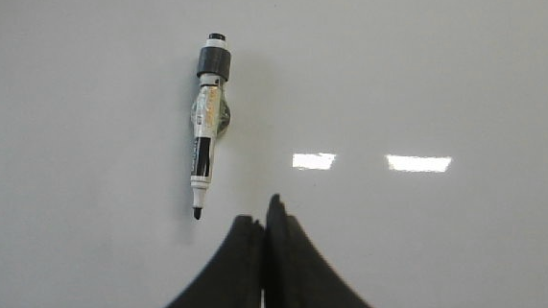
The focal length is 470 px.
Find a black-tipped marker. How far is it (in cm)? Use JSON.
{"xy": [208, 126], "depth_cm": 34.4}
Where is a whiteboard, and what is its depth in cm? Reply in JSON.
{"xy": [440, 47], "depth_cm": 38.1}
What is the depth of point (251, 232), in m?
0.115
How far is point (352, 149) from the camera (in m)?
0.368
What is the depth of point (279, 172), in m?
0.364
